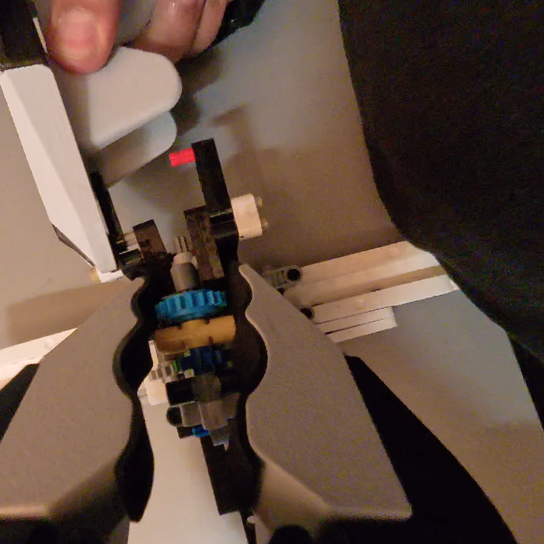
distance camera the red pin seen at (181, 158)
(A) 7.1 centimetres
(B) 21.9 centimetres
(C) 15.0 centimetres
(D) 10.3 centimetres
C

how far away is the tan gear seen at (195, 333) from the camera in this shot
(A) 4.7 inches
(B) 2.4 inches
A

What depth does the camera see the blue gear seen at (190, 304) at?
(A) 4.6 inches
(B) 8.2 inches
A

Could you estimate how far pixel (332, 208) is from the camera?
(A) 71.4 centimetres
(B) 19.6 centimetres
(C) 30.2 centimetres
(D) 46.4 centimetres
B

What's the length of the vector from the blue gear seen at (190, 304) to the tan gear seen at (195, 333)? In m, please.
0.009 metres

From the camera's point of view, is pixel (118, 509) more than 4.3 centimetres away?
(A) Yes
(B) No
A

